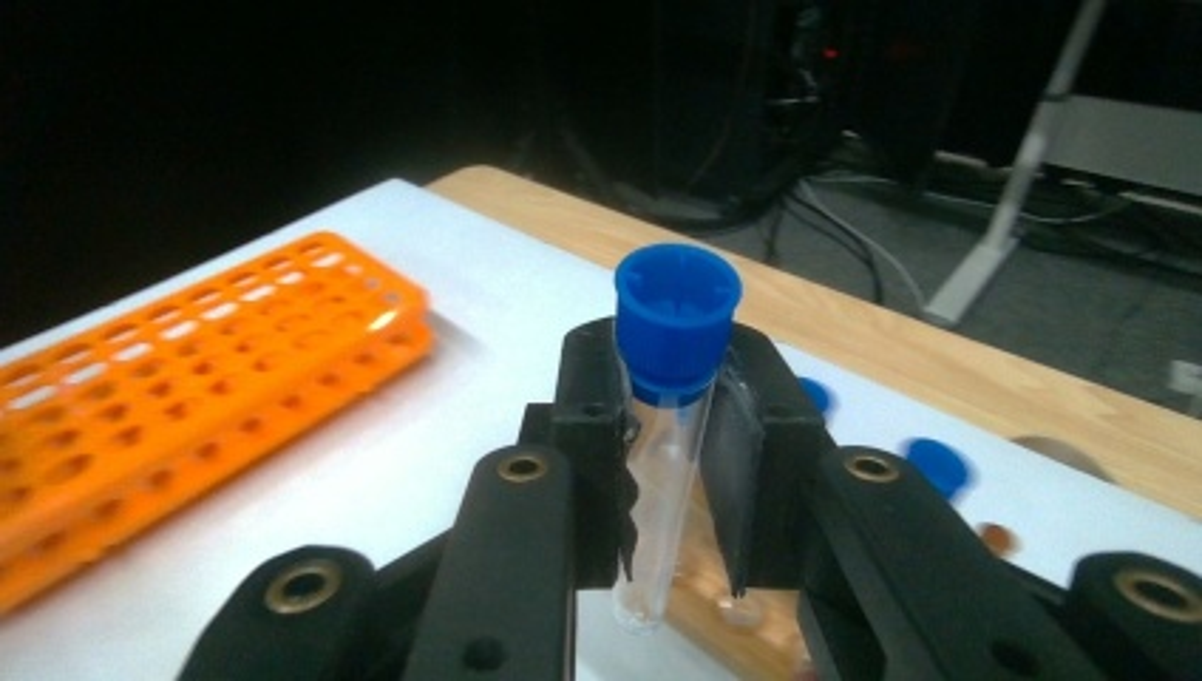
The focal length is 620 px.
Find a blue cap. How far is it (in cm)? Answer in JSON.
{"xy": [678, 285], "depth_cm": 7.1}
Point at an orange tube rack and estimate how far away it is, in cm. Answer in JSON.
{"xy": [151, 404], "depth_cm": 29.0}
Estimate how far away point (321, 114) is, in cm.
117.4
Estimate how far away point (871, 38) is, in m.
1.769
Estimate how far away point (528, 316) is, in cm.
40.9
